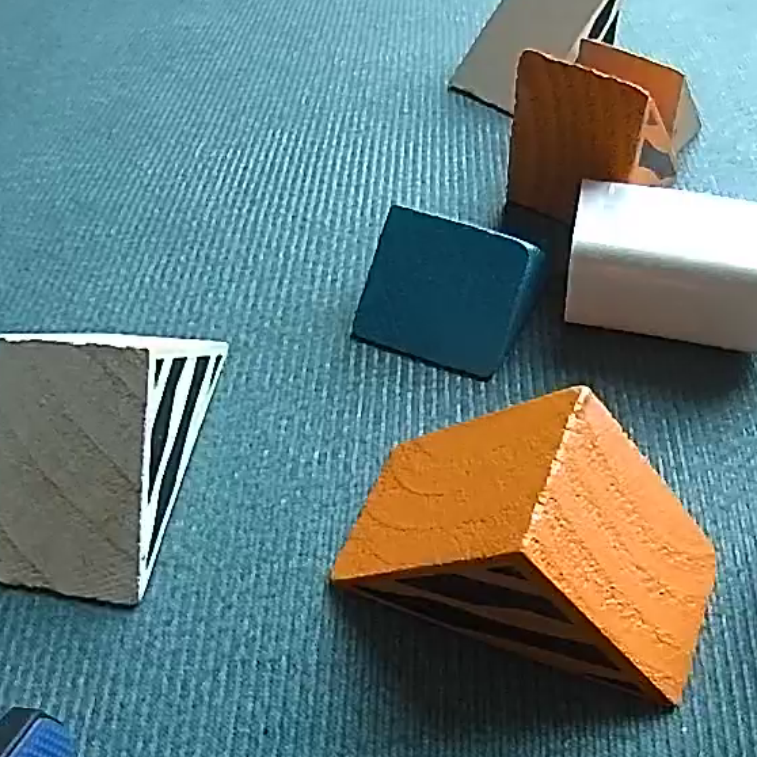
> If a vertical line swept across the image from right to left, which would it hit last: the white striped wedge at column 98, row 471 or the white charger?
A) the white striped wedge
B) the white charger
A
> Is a rightward move in the image the correct choice for getting from the white striped wedge at column 98, row 471 to the orange wedge at column 532, row 552?
A) no
B) yes
B
> Keeping the white charger visible while masking the orange wedge at column 532, row 552, from which side of the image should a card slide in: right or left?
A) left
B) right
A
